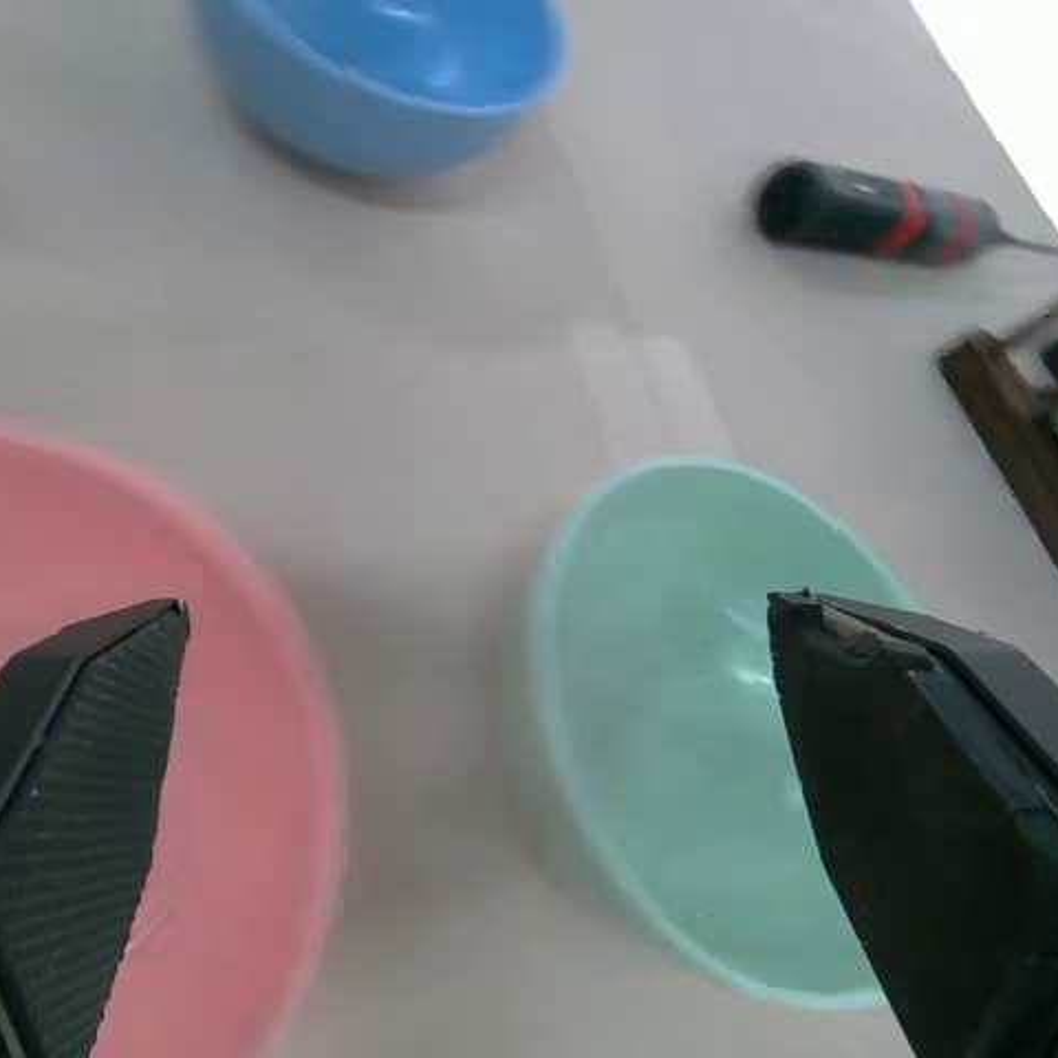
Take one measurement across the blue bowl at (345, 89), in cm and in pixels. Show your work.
Real span ≈ 10.2 cm
Opposite edges: (230, 89), (547, 89)
Span in the image = 547 - 230 = 317 px
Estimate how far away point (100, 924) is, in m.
0.073
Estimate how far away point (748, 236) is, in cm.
38.4
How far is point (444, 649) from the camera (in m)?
0.236
